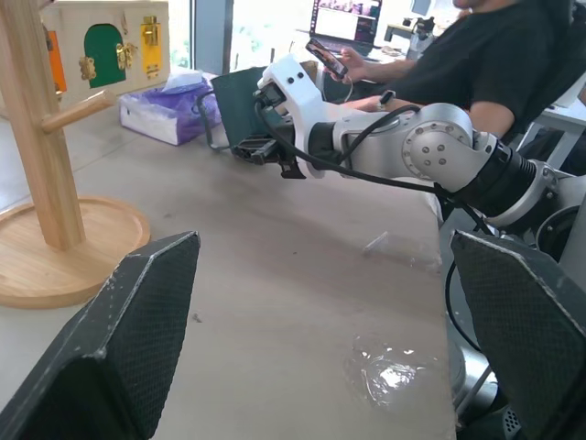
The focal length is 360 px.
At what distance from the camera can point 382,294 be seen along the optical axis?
29.9cm

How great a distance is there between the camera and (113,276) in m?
0.070

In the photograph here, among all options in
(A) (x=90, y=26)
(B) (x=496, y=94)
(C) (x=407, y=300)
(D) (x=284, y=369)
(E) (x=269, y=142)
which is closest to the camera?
(D) (x=284, y=369)

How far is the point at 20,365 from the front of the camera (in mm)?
201

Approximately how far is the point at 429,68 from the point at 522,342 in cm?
99.7

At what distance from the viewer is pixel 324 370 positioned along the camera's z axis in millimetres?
233

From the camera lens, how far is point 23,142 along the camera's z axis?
220 millimetres

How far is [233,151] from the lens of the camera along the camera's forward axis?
41.4 cm

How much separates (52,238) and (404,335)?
27.0 cm

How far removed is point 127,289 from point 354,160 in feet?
0.919

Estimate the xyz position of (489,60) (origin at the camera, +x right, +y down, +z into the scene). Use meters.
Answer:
(0.458, -0.377, 0.834)

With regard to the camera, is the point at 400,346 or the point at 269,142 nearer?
the point at 400,346

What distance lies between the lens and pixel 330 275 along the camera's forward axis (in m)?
0.306

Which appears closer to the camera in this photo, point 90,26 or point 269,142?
point 269,142

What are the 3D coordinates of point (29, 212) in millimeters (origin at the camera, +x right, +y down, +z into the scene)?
(-217, -8, 294)

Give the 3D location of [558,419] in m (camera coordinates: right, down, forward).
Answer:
(0.046, 0.034, 0.062)

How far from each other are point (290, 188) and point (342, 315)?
0.183 m

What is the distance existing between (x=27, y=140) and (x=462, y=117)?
1.006ft

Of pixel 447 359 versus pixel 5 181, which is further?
pixel 5 181

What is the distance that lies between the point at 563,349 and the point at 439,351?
0.728 feet

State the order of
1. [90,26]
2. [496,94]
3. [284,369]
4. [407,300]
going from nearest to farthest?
[284,369]
[407,300]
[90,26]
[496,94]

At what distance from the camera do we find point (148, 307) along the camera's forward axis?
6.9 cm

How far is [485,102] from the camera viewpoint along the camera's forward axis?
826 mm
